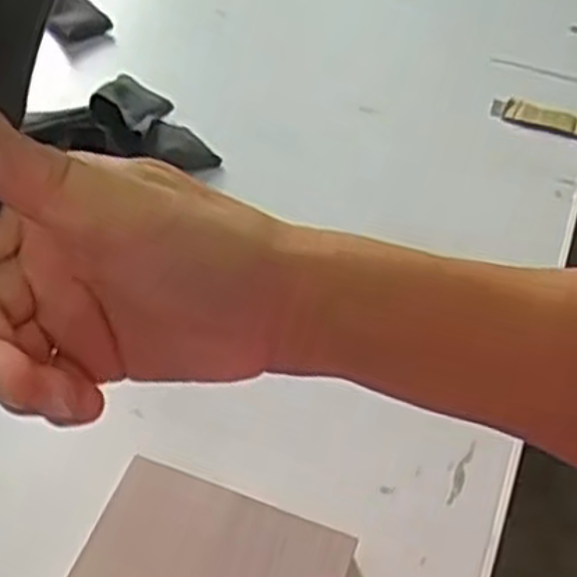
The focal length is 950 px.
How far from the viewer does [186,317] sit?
281 mm

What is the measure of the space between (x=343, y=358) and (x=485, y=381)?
47mm

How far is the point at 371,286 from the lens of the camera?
0.293 metres

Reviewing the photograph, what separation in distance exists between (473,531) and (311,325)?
0.234 meters

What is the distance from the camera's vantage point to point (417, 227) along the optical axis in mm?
816

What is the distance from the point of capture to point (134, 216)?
0.263 metres

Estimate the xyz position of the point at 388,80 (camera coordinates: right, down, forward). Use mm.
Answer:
(74, -156, 739)

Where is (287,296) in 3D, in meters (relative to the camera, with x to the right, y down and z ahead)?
(0.000, 0.003, 0.282)

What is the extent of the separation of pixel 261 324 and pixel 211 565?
0.581 feet

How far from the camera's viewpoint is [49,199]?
25.5 cm

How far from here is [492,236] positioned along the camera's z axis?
79.6 cm

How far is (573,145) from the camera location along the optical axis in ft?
2.336

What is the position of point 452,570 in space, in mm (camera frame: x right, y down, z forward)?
(81, 140, 467)

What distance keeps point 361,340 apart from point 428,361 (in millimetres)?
25

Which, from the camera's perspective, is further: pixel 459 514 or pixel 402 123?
pixel 402 123

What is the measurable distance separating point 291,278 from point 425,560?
9.64 inches

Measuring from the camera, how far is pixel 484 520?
486mm

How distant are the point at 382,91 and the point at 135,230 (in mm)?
504

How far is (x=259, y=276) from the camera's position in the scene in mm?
276
